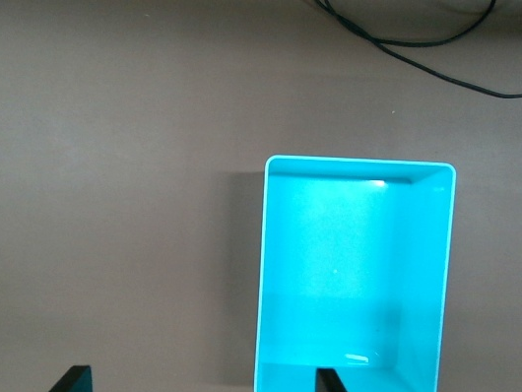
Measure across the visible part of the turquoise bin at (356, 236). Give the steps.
Physical size ≈ 25.2 cm
Opposite edges: (260, 276), (445, 286)
Size in pixels = √((445 − 260)² + (286 − 276)²) = 185 px
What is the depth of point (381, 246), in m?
0.583
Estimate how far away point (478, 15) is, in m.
0.556
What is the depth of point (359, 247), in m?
0.584
